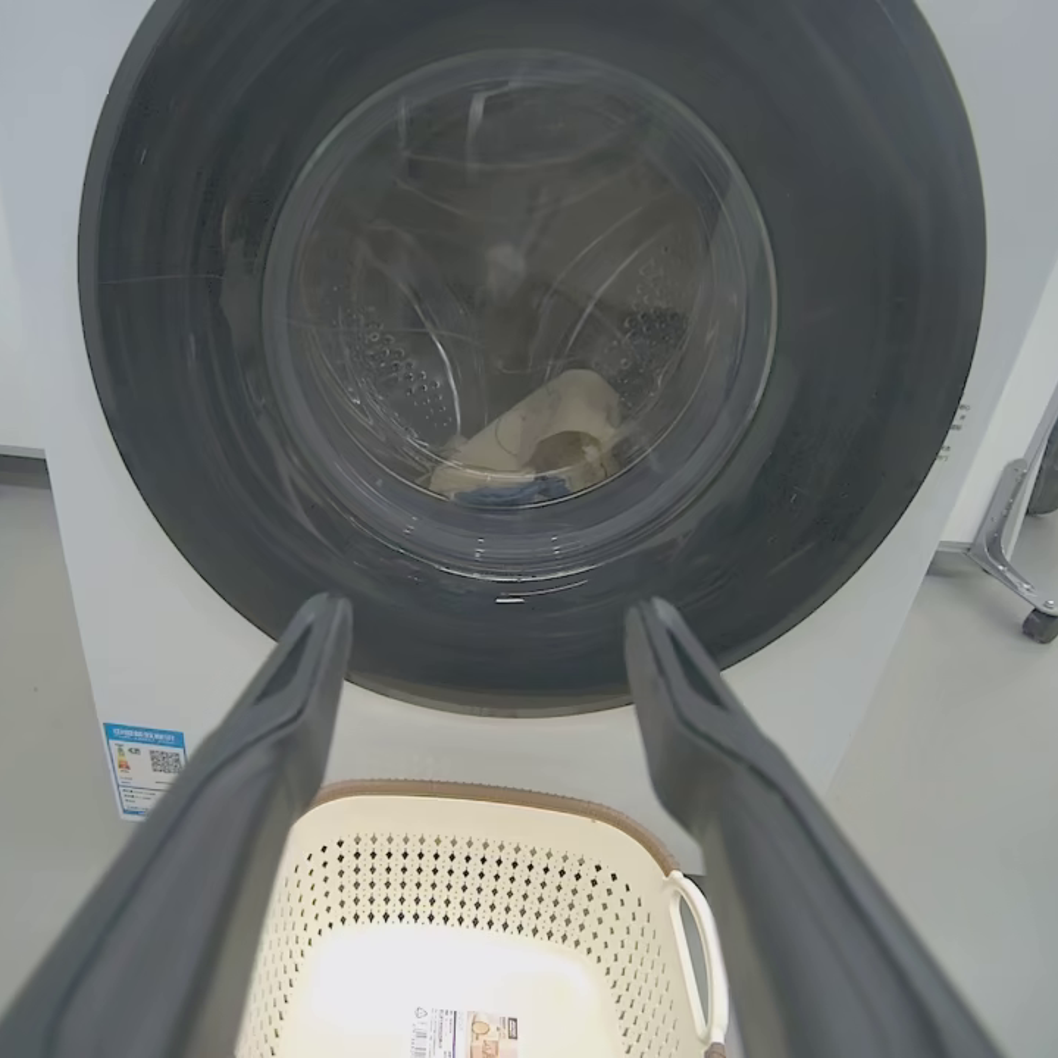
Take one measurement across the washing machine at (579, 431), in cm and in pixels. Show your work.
Actual size ≈ 53.5 cm
Endpoints: (49, 431), (949, 431)
Apparent size = 949 - 49 = 900 px
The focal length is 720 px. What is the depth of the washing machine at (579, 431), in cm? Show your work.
Depth = focal length · actual size / apparent size = 720 · 53.5 / 900 = 42.8 cm
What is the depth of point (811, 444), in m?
0.415
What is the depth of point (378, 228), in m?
0.428
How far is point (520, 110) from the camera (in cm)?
38.6
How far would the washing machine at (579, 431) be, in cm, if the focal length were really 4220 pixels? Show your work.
Depth = focal length · actual size / apparent size = 4220 · 53.5 / 900 = 250.9 cm
